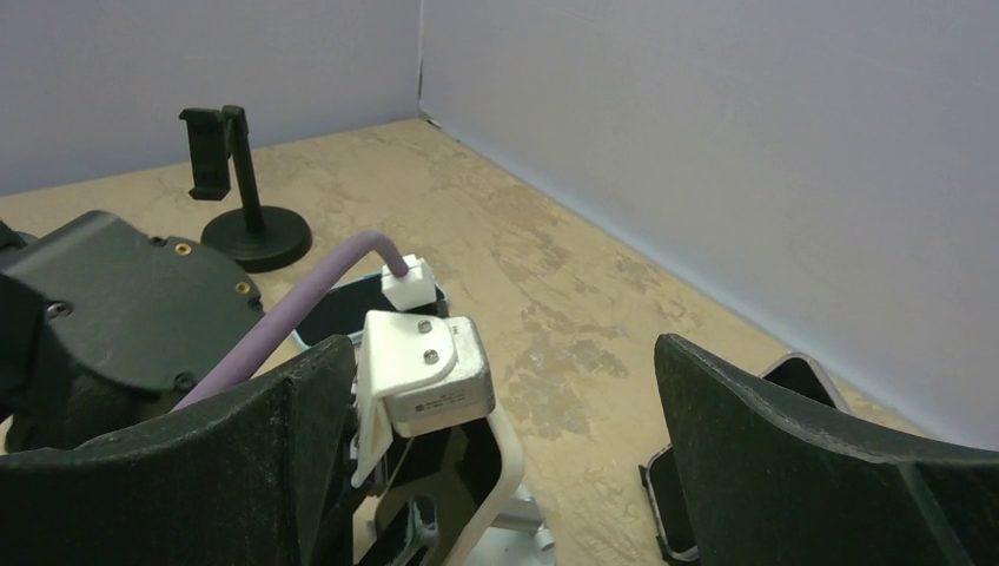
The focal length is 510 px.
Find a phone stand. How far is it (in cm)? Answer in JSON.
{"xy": [262, 235], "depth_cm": 55.1}
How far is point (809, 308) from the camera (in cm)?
55.7
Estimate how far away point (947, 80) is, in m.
0.41
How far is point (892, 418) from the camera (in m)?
0.50
